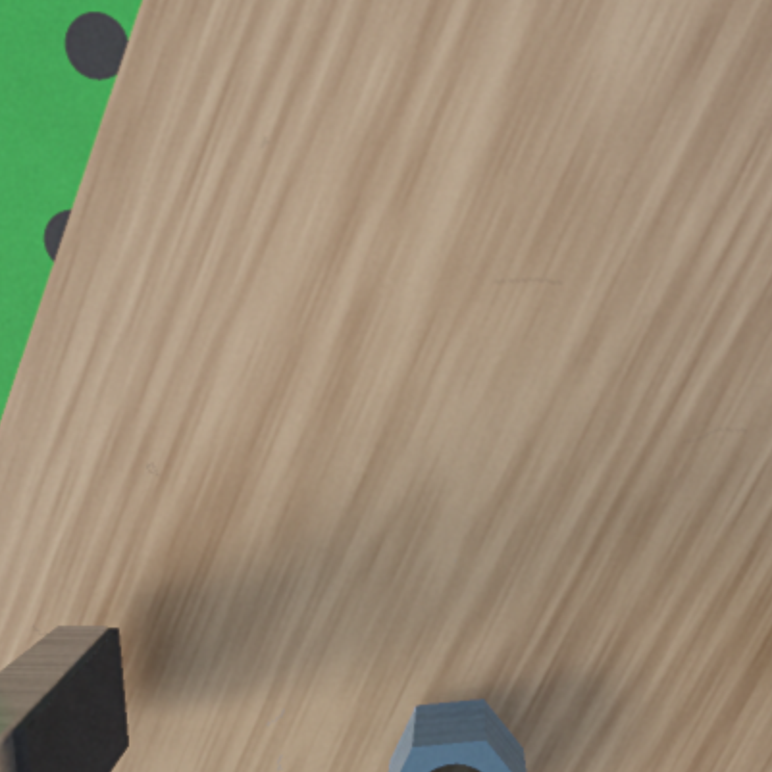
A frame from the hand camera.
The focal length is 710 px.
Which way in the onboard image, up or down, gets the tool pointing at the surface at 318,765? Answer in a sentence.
For the jaws to point directly at the surface at 318,765, the camera frame direction is down.
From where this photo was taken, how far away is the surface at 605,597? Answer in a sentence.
The surface at 605,597 is at a depth of 0.113 m.
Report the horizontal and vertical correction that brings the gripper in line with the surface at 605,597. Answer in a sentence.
Centering the claw on the surface at 605,597 means moving it 0.022 m right and 0.012 m up.
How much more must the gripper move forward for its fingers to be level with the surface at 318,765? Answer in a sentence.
The along-axis distance from the fingertips to the surface at 318,765 works out to 0.006 m.
